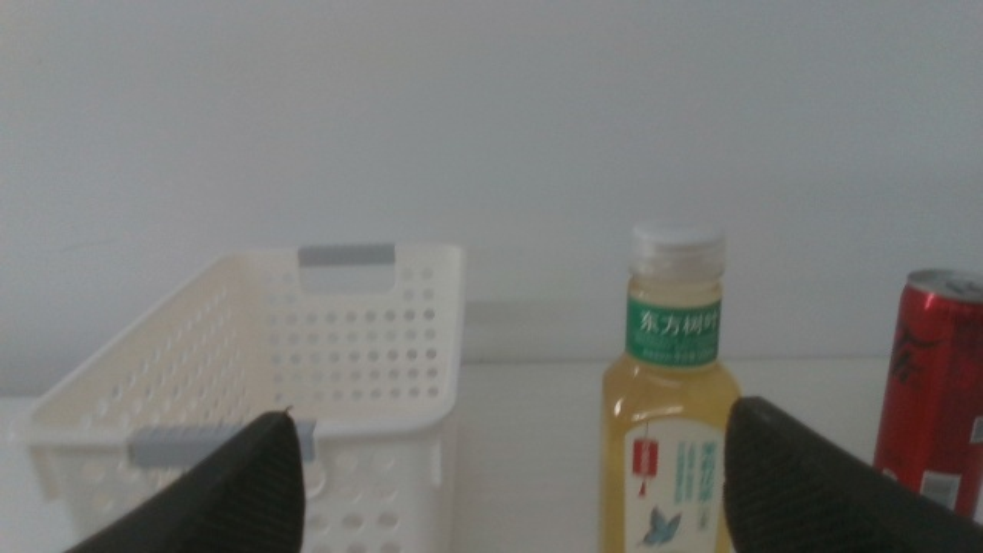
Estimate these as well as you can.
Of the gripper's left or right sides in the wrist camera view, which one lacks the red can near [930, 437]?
left
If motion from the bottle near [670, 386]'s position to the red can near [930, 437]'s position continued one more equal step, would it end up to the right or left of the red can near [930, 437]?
right
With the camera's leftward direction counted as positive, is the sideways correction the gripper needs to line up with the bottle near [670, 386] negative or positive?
negative
